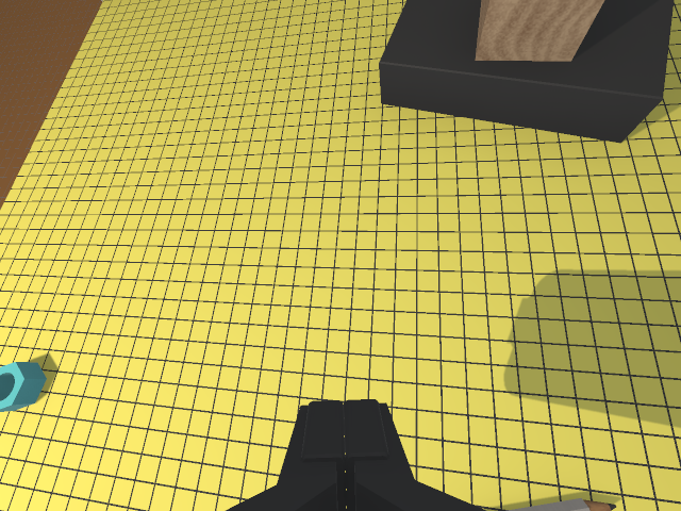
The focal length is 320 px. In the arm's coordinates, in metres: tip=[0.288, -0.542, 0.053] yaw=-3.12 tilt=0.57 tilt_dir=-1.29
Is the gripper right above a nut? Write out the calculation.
Nut: pixel (23, 386)
Where the gripper would land: (370, 405)
Offset right in the picture ≈ -0.209 m
Offset up in the picture ≈ 0.015 m
Picture right, in the arm's axes = (cos(yaw), sin(yaw)) = (cos(-3.12), sin(-3.12)) = (-1.000, -0.022)
Picture up, in the arm's axes = (-sin(yaw), cos(yaw)) = (0.022, -1.000)
Move = offset right · picture right + offset up · picture up = -0.209 · (-1.000, -0.022) + 0.015 · (0.022, -1.000) = (0.209, -0.010) m
Target = tip + move = (0.288, -0.542) + (0.209, -0.010) = (0.497, -0.552) m
Distance to move = √(0.209² + (-0.010)²) = 0.209 m
Lined up (within 0.02 m)? 0.209 ≥ 0.02, so no
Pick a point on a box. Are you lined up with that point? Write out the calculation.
Box: pixel (531, 89)
Where the gripper would land: (370, 405)
Offset right in the picture ≈ 0.107 m
Offset up in the picture ≈ 0.167 m
Picture right, in the arm's axes = (cos(yaw), sin(yaw)) = (cos(-3.12), sin(-3.12)) = (-1.000, -0.022)
Picture up, in the arm's axes = (-sin(yaw), cos(yaw)) = (0.022, -1.000)
Move = offset right · picture right + offset up · picture up = 0.107 · (-1.000, -0.022) + 0.167 · (0.022, -1.000) = (-0.103, -0.169) m
Target = tip + move = (0.288, -0.542) + (-0.103, -0.169) = (0.185, -0.711) m
Distance to move = √((-0.103)² + (-0.169)²) = 0.198 m
Lined up (within 0.02 m)? 0.198 ≥ 0.02, so no
